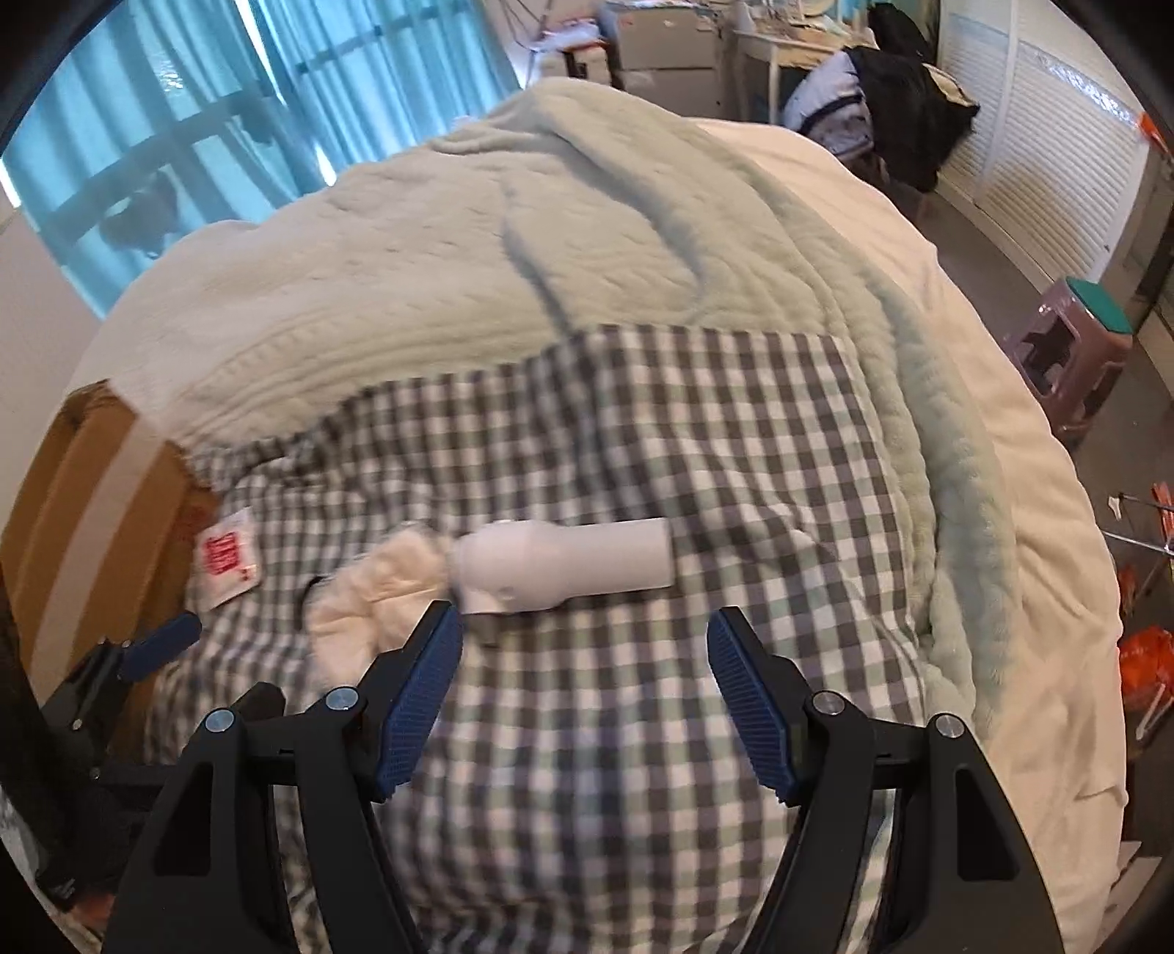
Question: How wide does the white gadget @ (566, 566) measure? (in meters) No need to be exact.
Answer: Roughly 0.04 meters.

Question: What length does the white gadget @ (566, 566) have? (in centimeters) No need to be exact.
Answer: I make the white gadget @ (566, 566) about 10 centimeters.

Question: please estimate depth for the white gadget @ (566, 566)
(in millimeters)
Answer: Around 197 millimeters.

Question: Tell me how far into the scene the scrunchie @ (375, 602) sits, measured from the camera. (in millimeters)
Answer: Maybe 195 millimeters.

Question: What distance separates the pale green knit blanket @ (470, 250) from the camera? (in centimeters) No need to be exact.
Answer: Around 33 centimeters.

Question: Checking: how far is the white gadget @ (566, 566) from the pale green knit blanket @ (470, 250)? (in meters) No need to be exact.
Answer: roughly 0.28 meters

